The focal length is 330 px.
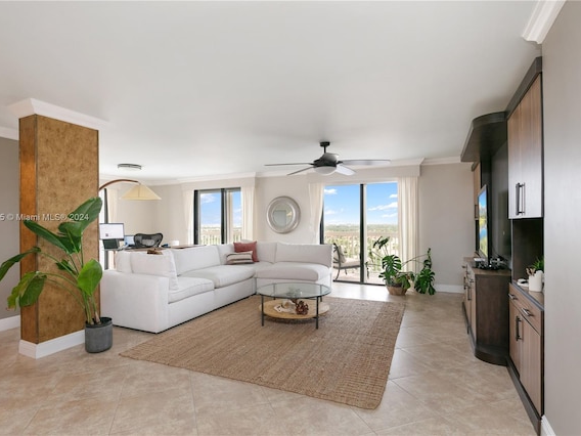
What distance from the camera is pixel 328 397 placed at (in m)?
2.46

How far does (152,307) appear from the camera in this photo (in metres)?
3.86

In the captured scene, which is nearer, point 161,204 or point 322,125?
point 322,125

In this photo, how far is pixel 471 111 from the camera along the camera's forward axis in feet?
11.7

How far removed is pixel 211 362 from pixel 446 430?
199 cm

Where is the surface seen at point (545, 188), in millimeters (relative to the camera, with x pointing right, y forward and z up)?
(1585, 2065, 181)

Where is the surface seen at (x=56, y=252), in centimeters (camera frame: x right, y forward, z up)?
(-244, 338, -36)

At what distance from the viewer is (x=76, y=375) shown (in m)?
2.84

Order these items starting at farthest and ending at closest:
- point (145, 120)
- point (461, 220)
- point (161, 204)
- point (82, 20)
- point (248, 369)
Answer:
point (161, 204) → point (461, 220) → point (145, 120) → point (248, 369) → point (82, 20)

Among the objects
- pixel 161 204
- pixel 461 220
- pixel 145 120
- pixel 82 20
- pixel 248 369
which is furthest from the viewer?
pixel 161 204

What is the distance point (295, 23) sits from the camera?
1.95 m

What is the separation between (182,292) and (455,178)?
520 cm

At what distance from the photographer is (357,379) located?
2.75 m

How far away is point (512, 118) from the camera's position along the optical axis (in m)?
2.81

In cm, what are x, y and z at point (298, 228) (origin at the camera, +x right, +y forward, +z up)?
(17, 755, -25)

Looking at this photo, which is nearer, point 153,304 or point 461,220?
point 153,304

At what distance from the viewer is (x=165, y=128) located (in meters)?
4.14

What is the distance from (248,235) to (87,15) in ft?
20.5

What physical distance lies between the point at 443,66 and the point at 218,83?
1.81 metres

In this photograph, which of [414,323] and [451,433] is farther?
[414,323]

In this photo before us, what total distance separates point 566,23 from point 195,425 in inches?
124

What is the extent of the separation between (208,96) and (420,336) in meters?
3.47

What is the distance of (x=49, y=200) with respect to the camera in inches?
130
